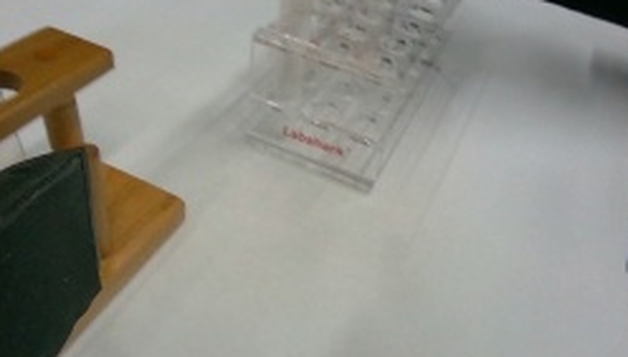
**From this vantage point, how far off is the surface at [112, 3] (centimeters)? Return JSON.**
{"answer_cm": 42.5}

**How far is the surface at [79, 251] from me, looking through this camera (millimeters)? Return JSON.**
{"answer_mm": 83}

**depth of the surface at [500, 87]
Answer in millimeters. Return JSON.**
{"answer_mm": 402}

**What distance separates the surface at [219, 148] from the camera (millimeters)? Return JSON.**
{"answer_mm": 317}

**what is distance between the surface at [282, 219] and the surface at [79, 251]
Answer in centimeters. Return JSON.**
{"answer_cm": 20.1}

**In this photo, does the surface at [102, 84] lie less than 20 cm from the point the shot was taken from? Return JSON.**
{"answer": false}

